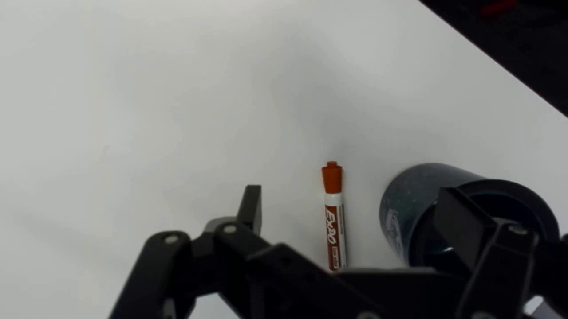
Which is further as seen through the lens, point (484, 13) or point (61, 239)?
point (484, 13)

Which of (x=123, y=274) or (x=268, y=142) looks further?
(x=123, y=274)

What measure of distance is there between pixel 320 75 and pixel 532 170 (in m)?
0.22

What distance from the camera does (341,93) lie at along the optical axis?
293 millimetres

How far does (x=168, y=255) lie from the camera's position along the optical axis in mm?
99

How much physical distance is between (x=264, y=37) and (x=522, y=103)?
0.24 m

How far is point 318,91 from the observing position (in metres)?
0.29

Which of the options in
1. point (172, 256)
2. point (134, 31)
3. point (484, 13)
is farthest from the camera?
point (484, 13)

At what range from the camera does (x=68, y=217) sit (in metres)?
0.31

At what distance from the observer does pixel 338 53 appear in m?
0.29

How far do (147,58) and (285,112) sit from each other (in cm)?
13.0

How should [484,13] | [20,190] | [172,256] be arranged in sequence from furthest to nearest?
[484,13], [20,190], [172,256]

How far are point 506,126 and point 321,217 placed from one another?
0.19 meters

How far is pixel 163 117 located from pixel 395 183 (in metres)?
0.22

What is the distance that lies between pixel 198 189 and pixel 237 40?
5.50 inches

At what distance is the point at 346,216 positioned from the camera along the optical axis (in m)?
0.31

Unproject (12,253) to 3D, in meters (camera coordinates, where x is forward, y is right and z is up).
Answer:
(0.315, -0.264, -0.089)

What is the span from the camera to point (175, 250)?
0.10 metres

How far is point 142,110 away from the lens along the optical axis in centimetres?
29.5

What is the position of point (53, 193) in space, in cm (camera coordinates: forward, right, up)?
(30.6, -21.8, -3.1)

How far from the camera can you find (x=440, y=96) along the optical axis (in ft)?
0.96

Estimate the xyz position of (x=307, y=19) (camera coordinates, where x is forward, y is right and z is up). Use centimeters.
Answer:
(28.2, 1.9, 12.3)

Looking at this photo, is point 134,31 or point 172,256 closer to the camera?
point 172,256
